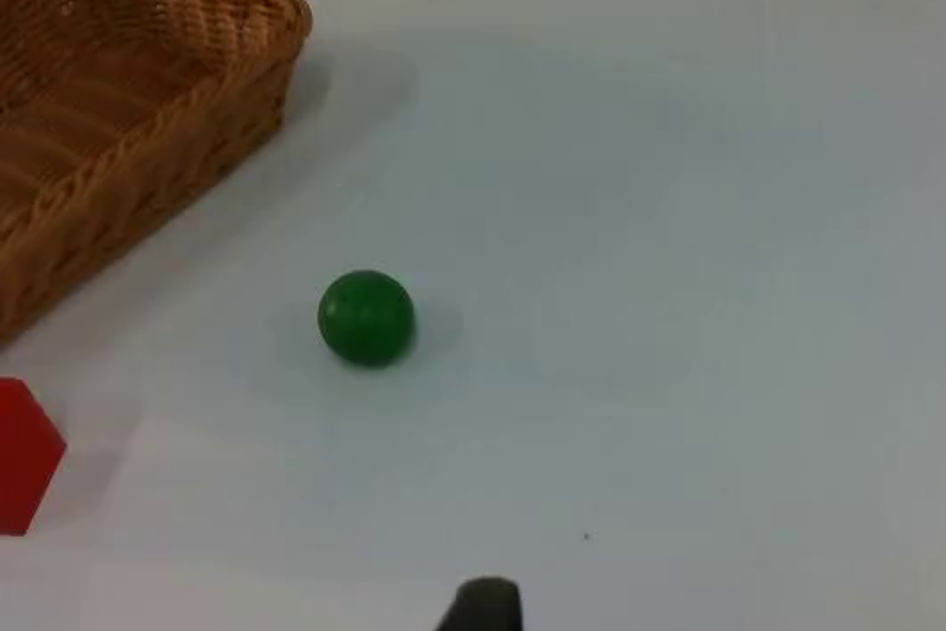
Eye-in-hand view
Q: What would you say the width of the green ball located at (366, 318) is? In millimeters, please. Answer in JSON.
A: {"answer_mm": 44}
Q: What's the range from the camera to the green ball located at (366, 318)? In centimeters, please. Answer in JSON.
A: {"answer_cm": 49.0}
